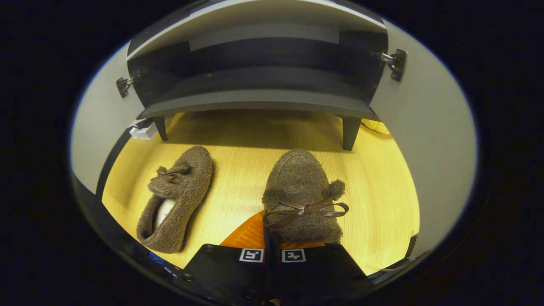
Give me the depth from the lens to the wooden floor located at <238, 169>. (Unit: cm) The wooden floor located at <238, 169> is at a depth of 23.8 cm.
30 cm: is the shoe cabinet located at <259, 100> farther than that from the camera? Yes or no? No.
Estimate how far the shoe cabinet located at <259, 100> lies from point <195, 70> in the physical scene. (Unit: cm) Point <195, 70> and the shoe cabinet located at <259, 100> are 37.5 cm apart.
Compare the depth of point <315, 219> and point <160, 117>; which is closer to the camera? Depth-wise, of point <315, 219> and point <160, 117>, the nearer is point <315, 219>.
